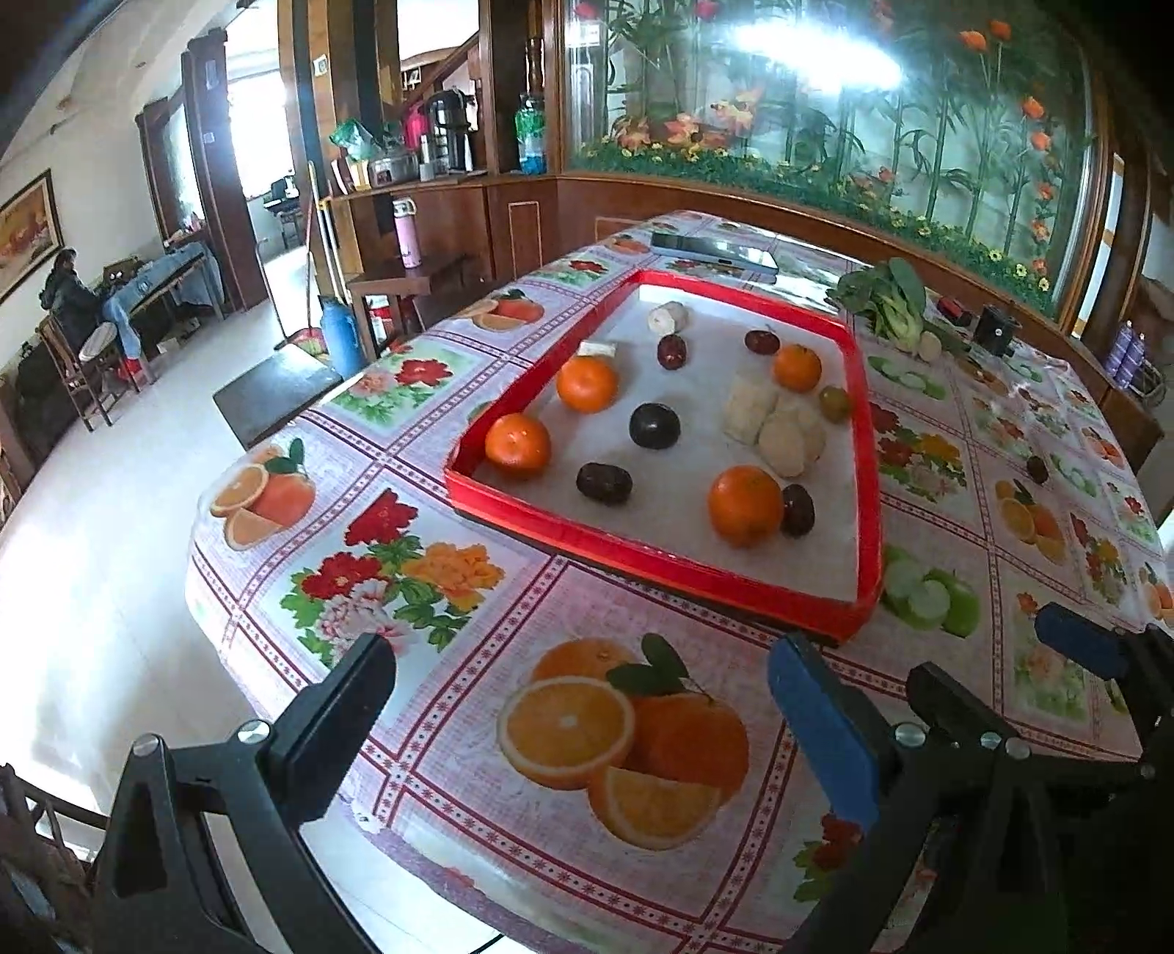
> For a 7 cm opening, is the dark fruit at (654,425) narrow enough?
yes
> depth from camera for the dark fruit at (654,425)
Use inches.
Close to 9.2 in.
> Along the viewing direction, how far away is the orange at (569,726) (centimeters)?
Roughly 14.7 cm from the viewpoint.
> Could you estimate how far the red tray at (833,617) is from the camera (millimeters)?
Looks like 153 mm.
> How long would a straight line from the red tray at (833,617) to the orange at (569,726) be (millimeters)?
I get 110 mm.
